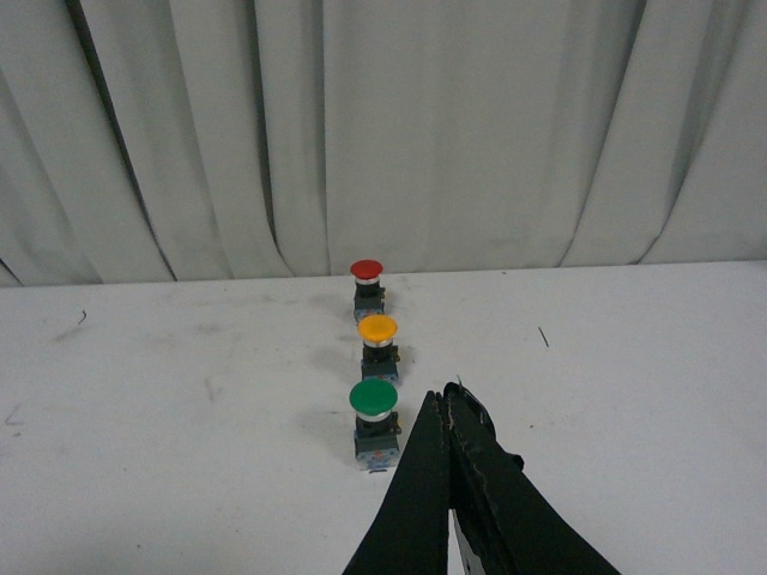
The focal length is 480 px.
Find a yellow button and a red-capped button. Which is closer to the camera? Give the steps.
Yellow button: pixel (376, 328), depth ≈ 46.1 cm
Red-capped button: pixel (366, 268), depth ≈ 55.9 cm
Compare the depths: 46.1 < 55.9
Answer: yellow button
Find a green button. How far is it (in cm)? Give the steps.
Position in the image: (374, 395)
Opposite edges: (350, 397), (397, 397)
Size in pixels = 397 - 350 = 47 px
Real size ≈ 3.7 cm
Distance = focal length * real size / size in pixels = 480 * 3.7 / 47 = 37.8 cm
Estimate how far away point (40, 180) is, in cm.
60.3
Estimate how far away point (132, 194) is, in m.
0.610
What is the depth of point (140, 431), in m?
0.457
